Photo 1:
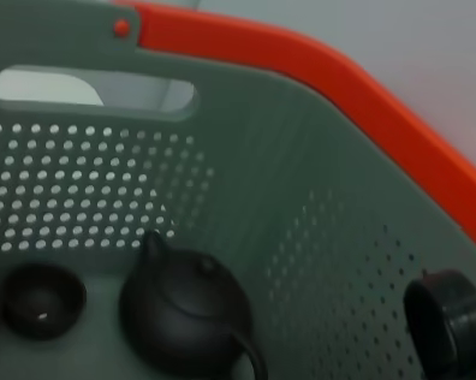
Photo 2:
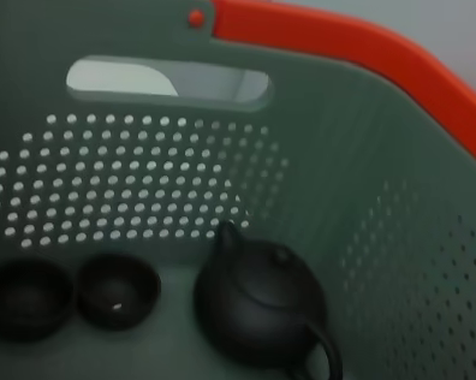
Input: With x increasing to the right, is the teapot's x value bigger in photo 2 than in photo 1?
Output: yes
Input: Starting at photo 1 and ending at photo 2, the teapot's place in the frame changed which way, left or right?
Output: right
